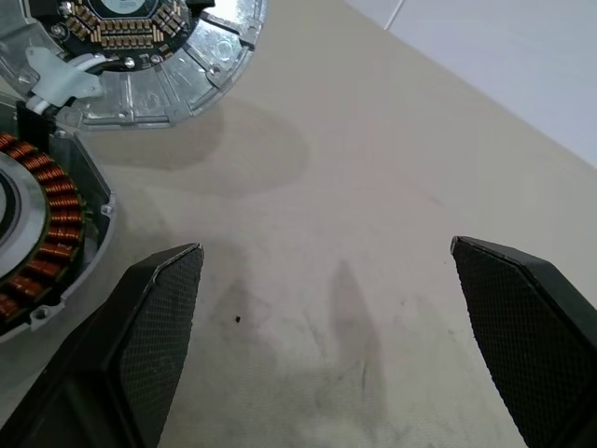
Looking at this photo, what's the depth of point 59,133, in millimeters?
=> I'd say 117 mm.
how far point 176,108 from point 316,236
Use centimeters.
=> Roughly 8.3 cm.
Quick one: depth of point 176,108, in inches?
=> Roughly 4.7 in.
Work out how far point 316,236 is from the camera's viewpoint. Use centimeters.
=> I'd say 17.0 cm.
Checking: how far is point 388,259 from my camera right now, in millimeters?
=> Looks like 179 mm.
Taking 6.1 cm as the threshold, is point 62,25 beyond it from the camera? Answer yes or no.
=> Yes
